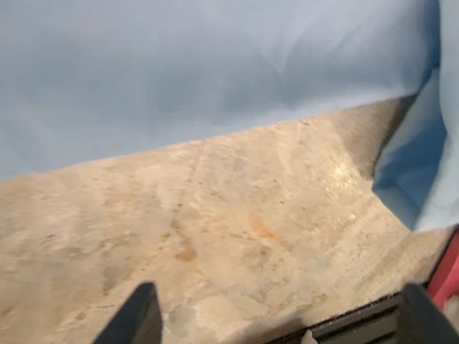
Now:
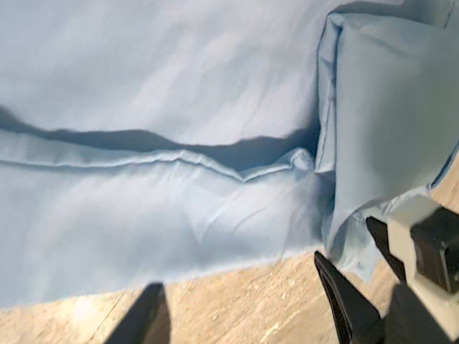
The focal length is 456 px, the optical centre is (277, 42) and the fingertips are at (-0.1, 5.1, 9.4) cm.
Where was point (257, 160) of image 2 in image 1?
out of view
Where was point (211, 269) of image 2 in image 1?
[310, 108]
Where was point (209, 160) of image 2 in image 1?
out of view
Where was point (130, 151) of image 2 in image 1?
out of view
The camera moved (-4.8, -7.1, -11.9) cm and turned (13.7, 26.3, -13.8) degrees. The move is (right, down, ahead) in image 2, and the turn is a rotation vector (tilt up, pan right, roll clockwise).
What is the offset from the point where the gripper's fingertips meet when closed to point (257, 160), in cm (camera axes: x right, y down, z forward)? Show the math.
Same point in image 1: out of view, so can't triangulate
Estimated depth ≈ 31.0 cm
Right of the camera ≈ -1.4 cm
Down from the camera ≈ 7.5 cm
Offset = (right, down, depth) − fingertips = (-1.4, 7.5, 31.0) − (-0.1, 5.1, 9.4) = (-1.3, 2.4, 21.6) cm
Would closing now pinch that exact spot? no
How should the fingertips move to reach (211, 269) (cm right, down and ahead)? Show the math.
Same point in image 1: (310, 108)
Lens distortion: small
With the camera's turn undone = (310, 108) rotated by (-13.7, -26.3, 13.8) degrees = (51, 217)
Shift in x = 51 − 211 = -160 px
Pixels from centre = 51 − 277 = -226 px
Depth = (focal length × move right − pixels from centre × move ahead) ÷ shift = (456 × (-4.8) − (-226) × (-11.9)) ÷ (-160) = (-2188.8 − 2689.4) ÷ (-160) = -4878.2 ÷ (-160) = 30.5 cm
Right of the camera ≈ -4.4 cm
Down from the camera ≈ 14.2 cm
Offset = (right, down, depth) − fingertips = (-4.4, 14.2, 30.5) − (-0.1, 5.1, 9.4) = (-4.3, 9.1, 21.1) cm
Would closing now pinch that exact spot? no
